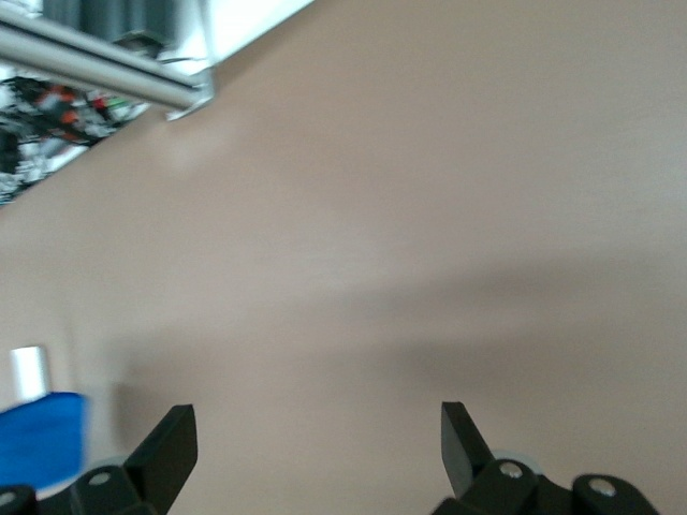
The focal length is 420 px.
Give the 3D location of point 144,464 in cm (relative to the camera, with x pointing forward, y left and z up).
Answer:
(11.4, 5.6, -5.7)

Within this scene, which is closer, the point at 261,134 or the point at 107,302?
the point at 261,134

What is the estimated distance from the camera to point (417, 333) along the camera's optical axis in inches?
14.43

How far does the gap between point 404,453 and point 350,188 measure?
24.9 centimetres

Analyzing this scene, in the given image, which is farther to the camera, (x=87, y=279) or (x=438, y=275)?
(x=87, y=279)

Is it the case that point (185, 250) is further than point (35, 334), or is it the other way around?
point (35, 334)

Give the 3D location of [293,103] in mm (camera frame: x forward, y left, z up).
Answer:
(420, 53, 158)

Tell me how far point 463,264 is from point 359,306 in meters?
0.11

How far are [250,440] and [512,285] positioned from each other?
1.115 feet

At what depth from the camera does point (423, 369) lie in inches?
14.37

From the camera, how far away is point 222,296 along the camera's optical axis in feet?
1.60

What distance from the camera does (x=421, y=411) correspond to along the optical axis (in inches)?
14.43

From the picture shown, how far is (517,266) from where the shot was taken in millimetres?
319

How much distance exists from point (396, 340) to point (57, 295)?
2.065 ft

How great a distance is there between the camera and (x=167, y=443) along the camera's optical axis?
0.13m

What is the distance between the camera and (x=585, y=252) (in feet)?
0.97

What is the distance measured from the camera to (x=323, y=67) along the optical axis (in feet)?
1.31

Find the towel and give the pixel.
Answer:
[39,438]
